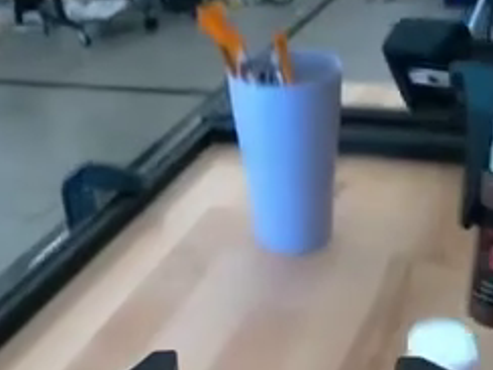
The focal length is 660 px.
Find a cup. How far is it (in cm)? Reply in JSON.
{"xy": [283, 112], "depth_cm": 41.5}
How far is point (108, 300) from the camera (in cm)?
45.9
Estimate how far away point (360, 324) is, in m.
0.411
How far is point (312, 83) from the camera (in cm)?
40.7
